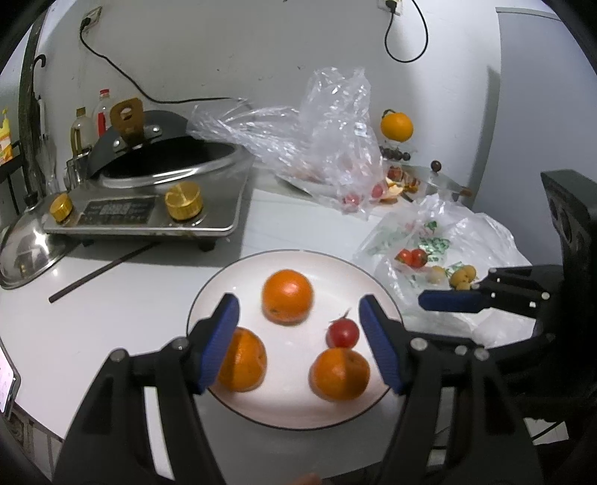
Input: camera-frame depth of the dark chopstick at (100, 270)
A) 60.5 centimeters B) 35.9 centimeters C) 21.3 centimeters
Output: C)
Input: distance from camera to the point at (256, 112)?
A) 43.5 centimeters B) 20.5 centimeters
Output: A)
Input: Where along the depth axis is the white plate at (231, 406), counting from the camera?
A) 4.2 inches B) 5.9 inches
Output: A)
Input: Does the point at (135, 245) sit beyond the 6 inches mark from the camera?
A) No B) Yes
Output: B)
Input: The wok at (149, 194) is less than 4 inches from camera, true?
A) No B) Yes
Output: A)
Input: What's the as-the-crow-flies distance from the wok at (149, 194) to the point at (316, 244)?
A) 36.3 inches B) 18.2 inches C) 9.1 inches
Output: C)
